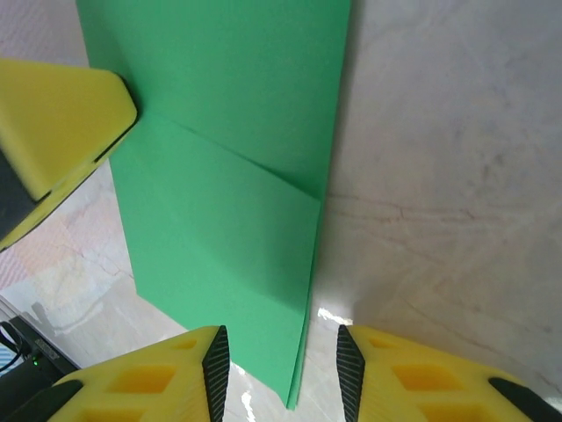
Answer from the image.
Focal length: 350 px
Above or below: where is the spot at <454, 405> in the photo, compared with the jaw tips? below
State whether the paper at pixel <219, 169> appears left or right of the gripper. left
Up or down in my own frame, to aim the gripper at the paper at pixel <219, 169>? up
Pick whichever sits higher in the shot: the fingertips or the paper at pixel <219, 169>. the paper at pixel <219, 169>
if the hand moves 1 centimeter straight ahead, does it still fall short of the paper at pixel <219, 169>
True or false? true
